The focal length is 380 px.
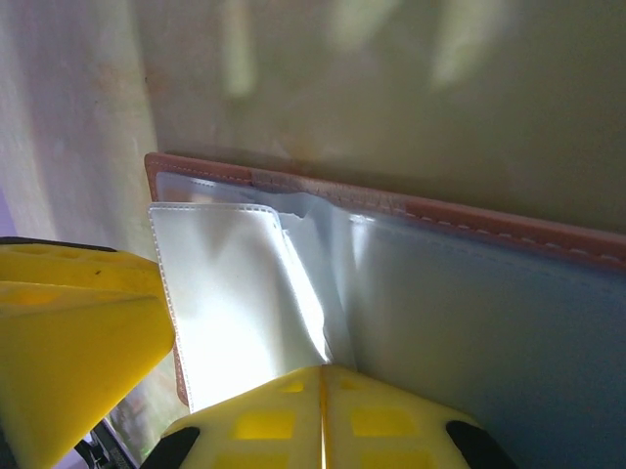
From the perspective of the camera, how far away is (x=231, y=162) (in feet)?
0.34

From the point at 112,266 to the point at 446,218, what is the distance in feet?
0.34

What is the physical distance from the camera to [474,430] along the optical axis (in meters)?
0.06

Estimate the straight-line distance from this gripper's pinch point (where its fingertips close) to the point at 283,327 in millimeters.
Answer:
17

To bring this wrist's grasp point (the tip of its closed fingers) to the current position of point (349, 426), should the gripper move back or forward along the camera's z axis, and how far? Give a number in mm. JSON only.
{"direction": "back", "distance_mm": 29}

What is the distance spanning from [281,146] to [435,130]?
0.124 feet

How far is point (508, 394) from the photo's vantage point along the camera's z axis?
64 mm

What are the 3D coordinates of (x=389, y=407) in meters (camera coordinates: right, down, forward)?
(0.014, 0.032, 0.070)

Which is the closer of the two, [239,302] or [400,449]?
[400,449]

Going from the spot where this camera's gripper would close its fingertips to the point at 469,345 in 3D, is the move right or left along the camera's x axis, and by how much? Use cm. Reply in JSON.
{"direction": "right", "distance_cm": 2.5}

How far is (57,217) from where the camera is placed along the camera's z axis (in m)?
0.27

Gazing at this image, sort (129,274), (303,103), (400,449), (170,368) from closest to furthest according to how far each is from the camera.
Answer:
(400,449)
(303,103)
(129,274)
(170,368)

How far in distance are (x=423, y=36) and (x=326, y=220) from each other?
0.123 feet

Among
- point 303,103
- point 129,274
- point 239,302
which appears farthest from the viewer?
point 129,274

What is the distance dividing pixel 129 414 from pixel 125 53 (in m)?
0.27

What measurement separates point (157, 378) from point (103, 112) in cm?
14.0

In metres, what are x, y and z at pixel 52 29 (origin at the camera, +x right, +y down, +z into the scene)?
(-0.118, -0.092, 0.169)

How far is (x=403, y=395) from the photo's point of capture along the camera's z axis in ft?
0.24

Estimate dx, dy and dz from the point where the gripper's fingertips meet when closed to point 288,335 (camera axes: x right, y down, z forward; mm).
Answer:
(-9, -12, 1)

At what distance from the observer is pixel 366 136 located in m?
0.07

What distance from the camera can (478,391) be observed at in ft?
0.22

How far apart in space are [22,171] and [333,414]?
1.156 feet

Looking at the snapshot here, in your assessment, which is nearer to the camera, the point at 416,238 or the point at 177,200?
the point at 416,238

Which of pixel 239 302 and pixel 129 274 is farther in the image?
pixel 129 274

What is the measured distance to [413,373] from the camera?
77 mm

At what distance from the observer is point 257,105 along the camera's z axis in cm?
8.8

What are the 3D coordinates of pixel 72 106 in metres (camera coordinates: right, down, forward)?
(-0.115, -0.061, 0.179)
